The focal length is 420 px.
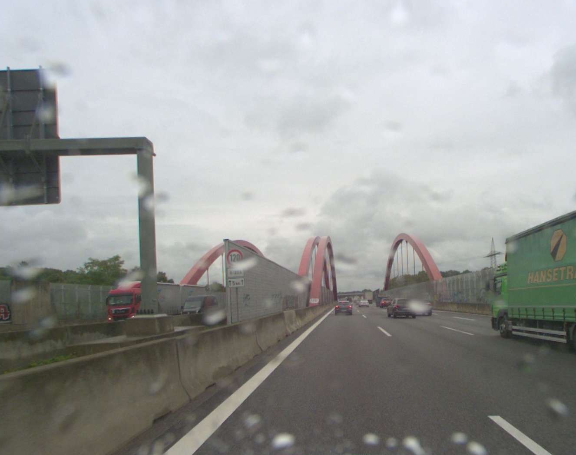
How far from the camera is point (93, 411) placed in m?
4.27

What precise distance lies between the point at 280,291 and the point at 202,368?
29.1 m

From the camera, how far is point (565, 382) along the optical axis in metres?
6.61

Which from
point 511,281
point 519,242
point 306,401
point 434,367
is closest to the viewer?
point 306,401

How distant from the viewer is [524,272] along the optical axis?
42.9ft

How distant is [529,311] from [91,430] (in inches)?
505

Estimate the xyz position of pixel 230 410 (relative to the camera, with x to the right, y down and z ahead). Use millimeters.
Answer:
(-808, 2536, 5747)

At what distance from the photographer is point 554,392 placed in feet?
19.4

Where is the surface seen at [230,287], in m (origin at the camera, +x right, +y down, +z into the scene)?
(-2.31, 2.53, 17.87)

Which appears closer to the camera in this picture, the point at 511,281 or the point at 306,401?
the point at 306,401

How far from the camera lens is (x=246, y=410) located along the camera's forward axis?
19.3 ft

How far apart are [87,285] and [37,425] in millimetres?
57433

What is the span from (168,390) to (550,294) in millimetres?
10665

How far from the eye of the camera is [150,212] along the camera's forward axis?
629 inches

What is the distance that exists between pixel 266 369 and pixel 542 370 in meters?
5.96

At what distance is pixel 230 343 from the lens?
9.47 m

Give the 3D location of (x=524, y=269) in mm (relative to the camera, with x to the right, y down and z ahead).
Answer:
(7822, 1329, 13084)

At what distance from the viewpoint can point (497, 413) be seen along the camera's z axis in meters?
4.93

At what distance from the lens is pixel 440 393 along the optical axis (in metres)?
6.18

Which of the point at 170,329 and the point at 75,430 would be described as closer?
the point at 75,430

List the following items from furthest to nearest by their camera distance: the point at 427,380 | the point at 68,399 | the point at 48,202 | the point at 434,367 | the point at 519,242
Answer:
1. the point at 48,202
2. the point at 519,242
3. the point at 434,367
4. the point at 427,380
5. the point at 68,399

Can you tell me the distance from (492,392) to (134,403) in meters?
5.20

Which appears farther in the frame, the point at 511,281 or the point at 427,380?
the point at 511,281
